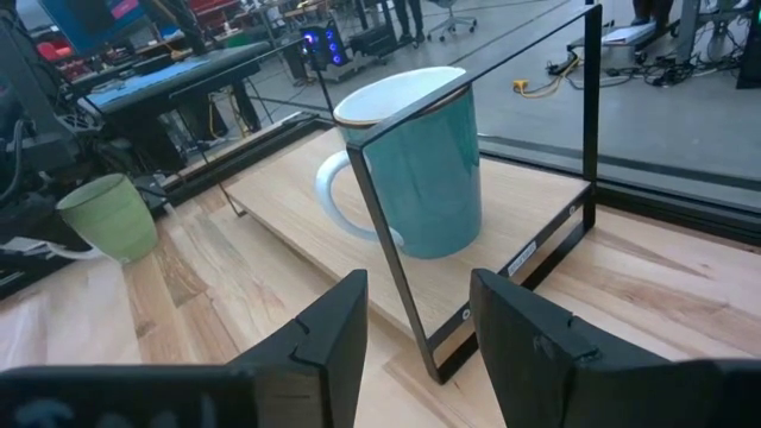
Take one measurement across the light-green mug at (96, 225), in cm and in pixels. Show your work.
True size ≈ 10.6 cm
Edge pixels: (78, 189), (113, 258)
Size in the image = √((113 − 78)² + (258 − 189)²) = 77 px
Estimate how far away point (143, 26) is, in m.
0.816
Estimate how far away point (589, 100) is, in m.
0.292
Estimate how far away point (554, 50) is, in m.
3.409
